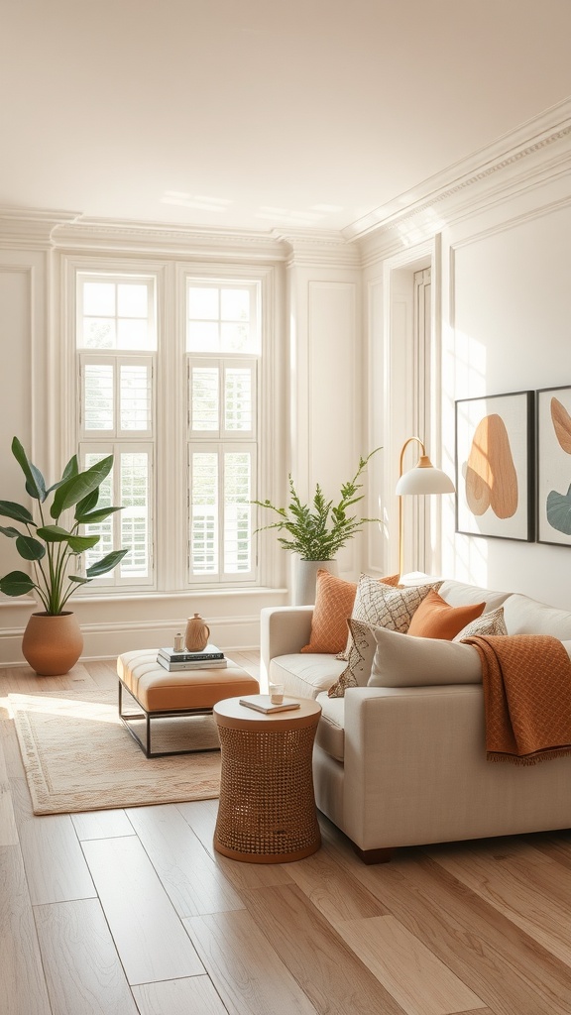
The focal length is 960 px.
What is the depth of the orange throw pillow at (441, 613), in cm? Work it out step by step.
Edges: (420, 603), (479, 617)
Actual size ≈ 23.9 cm
Apparent size = √((479 − 420)² + (617 − 603)²) = 61 px
Depth = focal length × actual size ÷ apparent size = 960 × 23.9 ÷ 61 = 376.1 cm
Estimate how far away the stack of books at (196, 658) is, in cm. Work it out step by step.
Edges: (156, 660), (225, 656)
Actual size ≈ 33.7 cm
Apparent size = √((225 − 156)² + (660 − 656)²) = 69 px
Depth = focal length × actual size ÷ apparent size = 960 × 33.7 ÷ 69 = 468.9 cm
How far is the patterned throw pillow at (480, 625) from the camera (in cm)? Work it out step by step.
Edges: (453, 640), (507, 631)
Actual size ≈ 20.2 cm
Apparent size = √((507 − 453)² + (640 − 631)²) = 55 px
Depth = focal length × actual size ÷ apparent size = 960 × 20.2 ÷ 55 = 352.6 cm
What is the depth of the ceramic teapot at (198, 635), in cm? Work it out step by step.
Edges: (197, 613), (194, 652)
Actual size ≈ 19.7 cm
Apparent size = √((197 − 194)² + (652 − 613)²) = 39 px
Depth = focal length × actual size ÷ apparent size = 960 × 19.7 ÷ 39 = 484.9 cm
